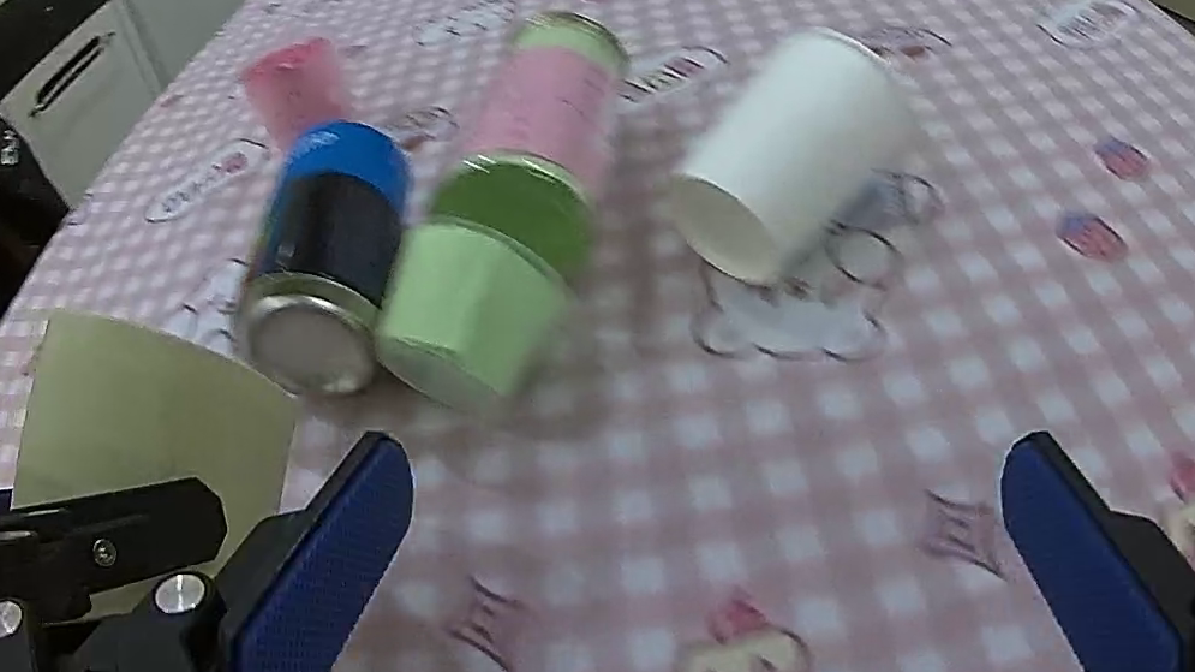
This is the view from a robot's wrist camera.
Is it wrong to say that the blue can @ column 335, row 222 sits right of the white cup @ column 823, row 113 from the camera's point of view? yes
Compared with the spot now at the image centre, does the white cup @ column 823, row 113 slip out of the picture later or earlier when the camera turns left? earlier
Cropping in from just one edge, from which edge, top or bottom, would the blue can @ column 335, row 222 survive longer than the pink cup @ column 296, row 87? top
If you spun the picture half a turn, which of the pink cup @ column 296, row 87 or the blue can @ column 335, row 222 would sit lower in the frame? the pink cup
To move the pink cup @ column 296, row 87 off the picture by the shortest route, should it be slid left or right? left
